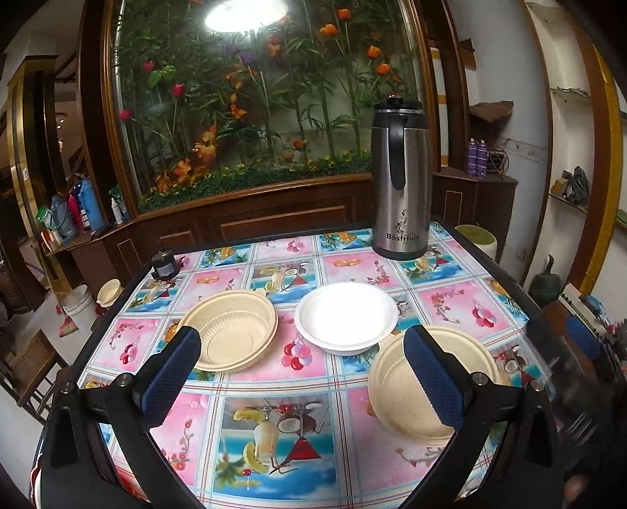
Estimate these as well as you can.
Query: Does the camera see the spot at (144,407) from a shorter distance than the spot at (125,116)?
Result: Yes
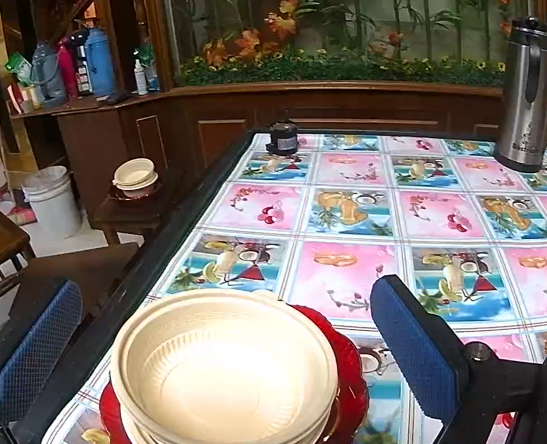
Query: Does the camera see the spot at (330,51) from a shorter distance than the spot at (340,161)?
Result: No
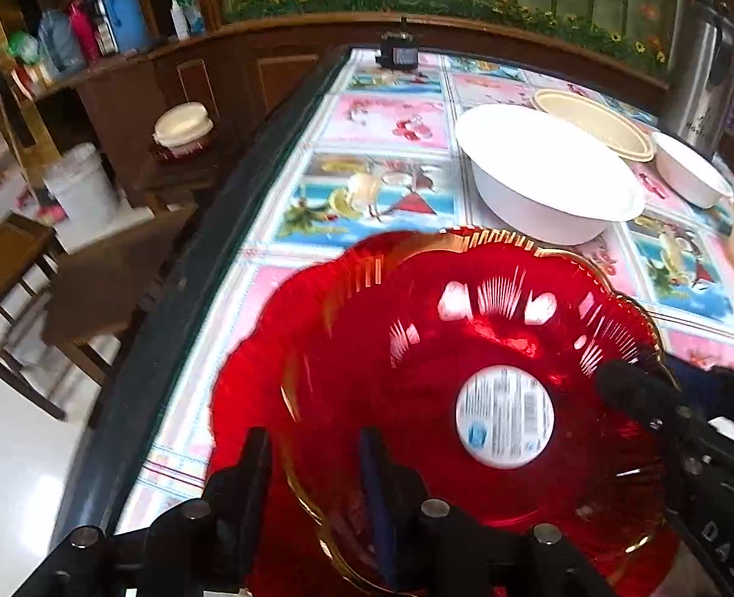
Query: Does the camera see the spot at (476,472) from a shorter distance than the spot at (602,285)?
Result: Yes
